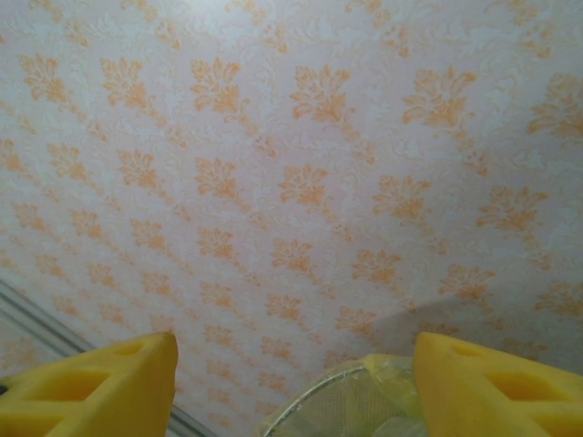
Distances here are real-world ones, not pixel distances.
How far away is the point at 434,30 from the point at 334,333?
14.35 inches

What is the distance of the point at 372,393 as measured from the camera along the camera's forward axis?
0.297 m

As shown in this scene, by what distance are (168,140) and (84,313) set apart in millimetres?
415

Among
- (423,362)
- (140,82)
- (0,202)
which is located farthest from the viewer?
(0,202)

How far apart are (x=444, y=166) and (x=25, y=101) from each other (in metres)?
0.431

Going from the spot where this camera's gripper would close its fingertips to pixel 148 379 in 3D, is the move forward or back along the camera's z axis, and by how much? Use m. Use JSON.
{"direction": "back", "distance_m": 0.017}

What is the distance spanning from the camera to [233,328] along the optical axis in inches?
20.51

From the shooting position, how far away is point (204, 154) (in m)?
0.361

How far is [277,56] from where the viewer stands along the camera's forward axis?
289 millimetres

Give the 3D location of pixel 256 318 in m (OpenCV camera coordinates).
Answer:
(-0.054, 0.142, 0.493)

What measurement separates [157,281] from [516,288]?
1.459 feet

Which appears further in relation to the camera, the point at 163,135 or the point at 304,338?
the point at 304,338

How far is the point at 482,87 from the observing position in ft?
0.869

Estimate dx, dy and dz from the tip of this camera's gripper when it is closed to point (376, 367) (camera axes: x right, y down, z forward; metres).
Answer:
(0.065, 0.086, 0.190)

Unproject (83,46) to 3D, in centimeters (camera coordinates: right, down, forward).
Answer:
(-19.6, -15.6, 32.5)

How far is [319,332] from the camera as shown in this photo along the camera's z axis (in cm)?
47.7

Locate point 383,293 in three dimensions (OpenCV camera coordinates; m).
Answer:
(0.101, 0.090, 0.408)

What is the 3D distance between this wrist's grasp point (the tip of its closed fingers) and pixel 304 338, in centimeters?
42.0

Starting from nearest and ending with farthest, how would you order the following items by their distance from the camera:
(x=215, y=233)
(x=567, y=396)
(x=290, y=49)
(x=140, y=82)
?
(x=567, y=396) → (x=290, y=49) → (x=140, y=82) → (x=215, y=233)

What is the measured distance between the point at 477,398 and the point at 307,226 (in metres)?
0.319

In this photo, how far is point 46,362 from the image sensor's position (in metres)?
0.618

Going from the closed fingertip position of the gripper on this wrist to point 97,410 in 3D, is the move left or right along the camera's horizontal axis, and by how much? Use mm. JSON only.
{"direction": "left", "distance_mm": 33}

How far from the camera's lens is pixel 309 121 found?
314mm

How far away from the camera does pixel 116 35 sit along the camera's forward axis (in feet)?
1.022

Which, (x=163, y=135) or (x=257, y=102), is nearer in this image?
(x=257, y=102)

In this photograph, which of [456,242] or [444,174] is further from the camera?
[456,242]

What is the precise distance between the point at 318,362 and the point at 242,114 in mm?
371
